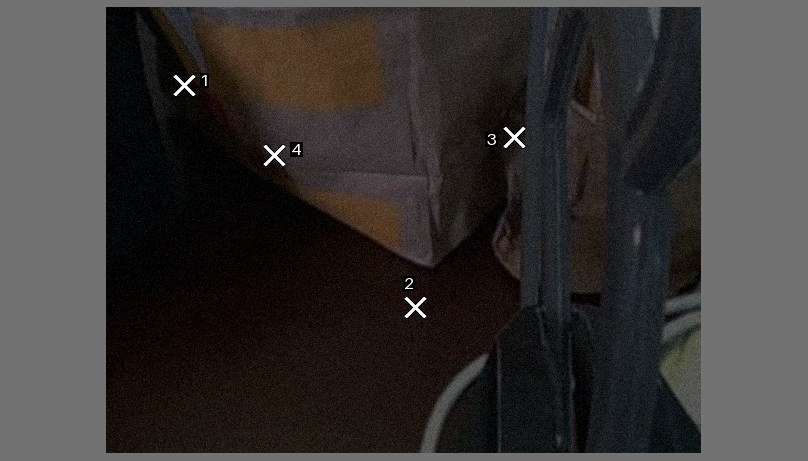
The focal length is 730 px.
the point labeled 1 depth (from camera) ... 352 millimetres
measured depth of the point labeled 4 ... 321 millimetres
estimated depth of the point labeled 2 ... 316 millimetres
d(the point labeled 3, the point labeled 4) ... 105 millimetres
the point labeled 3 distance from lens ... 325 millimetres
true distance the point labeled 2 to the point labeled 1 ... 150 millimetres
